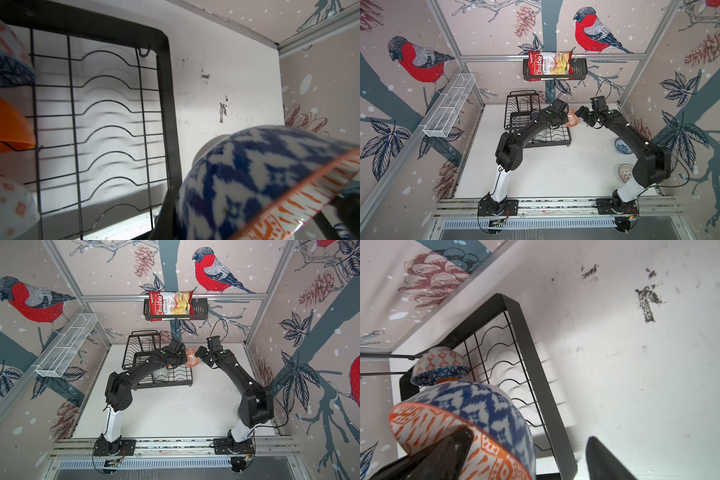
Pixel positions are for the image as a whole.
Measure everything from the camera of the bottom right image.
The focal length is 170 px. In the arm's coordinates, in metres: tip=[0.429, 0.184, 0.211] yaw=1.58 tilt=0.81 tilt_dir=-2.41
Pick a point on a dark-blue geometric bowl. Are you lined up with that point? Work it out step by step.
Dark-blue geometric bowl: pixel (440, 368)
Going straight down, the gripper lands at: (519, 446)
Gap right in the picture ≈ -0.249 m
Gap up in the picture ≈ 0.042 m
Picture right, in the arm's axes = (cos(yaw), sin(yaw)) = (cos(1.58), sin(1.58)) = (-0.009, 1.000)
Picture up, in the arm's axes = (-sin(yaw), cos(yaw)) = (-1.000, -0.009)
Move = gap right · picture right + gap up · picture up = -0.249 · (-0.009, 1.000) + 0.042 · (-1.000, -0.009) = (-0.040, -0.249) m
Goal = tip + move = (0.429, 0.184) + (-0.040, -0.249) = (0.389, -0.065) m
Distance to move = √((-0.040)² + (-0.249)²) = 0.252 m
Lined up (within 0.02 m)? 0.252 ≥ 0.02, so no
